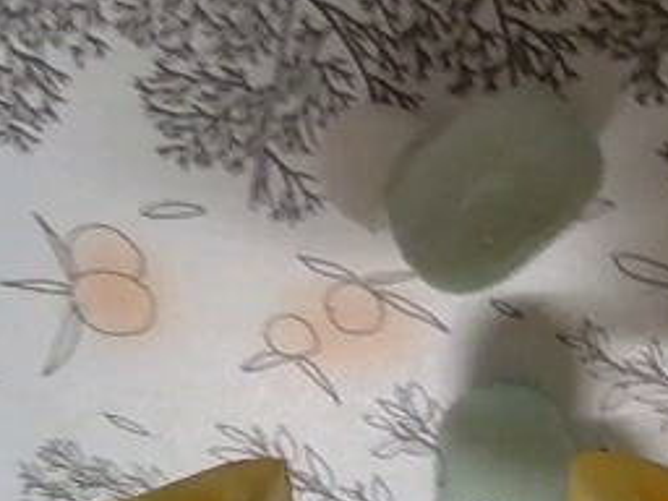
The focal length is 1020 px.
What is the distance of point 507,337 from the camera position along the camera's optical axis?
4.35 inches

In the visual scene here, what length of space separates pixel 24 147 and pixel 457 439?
5.9cm

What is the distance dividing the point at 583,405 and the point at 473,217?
0.029 metres

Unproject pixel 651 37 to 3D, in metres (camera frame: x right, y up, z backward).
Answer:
(0.029, 0.020, -0.090)

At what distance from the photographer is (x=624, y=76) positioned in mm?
93

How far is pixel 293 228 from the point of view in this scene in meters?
0.113

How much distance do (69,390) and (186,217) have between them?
0.033 meters

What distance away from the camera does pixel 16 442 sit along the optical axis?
142mm

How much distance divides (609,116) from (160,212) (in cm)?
5.1

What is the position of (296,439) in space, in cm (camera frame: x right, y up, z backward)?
(-0.4, -2.2, -12.7)

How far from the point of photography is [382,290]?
0.113 m

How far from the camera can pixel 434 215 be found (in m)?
0.098

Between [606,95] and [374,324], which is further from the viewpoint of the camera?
[374,324]

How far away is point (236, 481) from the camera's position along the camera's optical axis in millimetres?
88

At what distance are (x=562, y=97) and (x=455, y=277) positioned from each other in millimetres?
20

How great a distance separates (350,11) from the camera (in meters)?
0.099

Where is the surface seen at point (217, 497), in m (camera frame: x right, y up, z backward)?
(-0.009, -0.019, -0.086)

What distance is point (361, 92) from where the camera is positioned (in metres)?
0.102

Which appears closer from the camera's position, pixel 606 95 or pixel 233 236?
pixel 606 95
